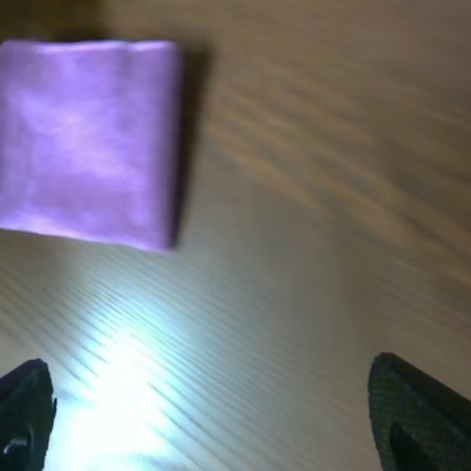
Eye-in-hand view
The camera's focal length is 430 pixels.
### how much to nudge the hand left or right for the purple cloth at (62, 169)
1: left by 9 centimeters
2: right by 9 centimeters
1

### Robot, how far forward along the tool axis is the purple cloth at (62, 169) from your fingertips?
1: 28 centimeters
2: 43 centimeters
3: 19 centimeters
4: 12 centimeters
3

